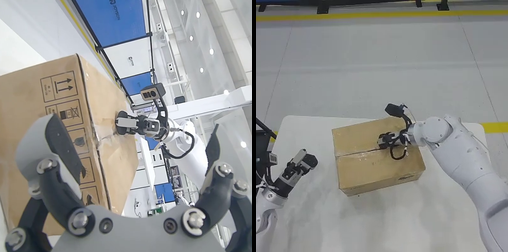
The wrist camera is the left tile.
the box at pixel [58, 102] camera distance	8.1 inches
the spot at pixel [247, 205] distance from lens	2.7 inches
distance camera to the spot at pixel [219, 10]	184.3 inches
the spot at pixel [35, 226] camera distance	3.0 inches
the spot at pixel [50, 16] range from camera	61.7 inches
est. distance the spot at pixel [50, 16] to the spot at pixel [178, 33]	247.0 inches
the spot at pixel [37, 25] z-depth	53.5 inches
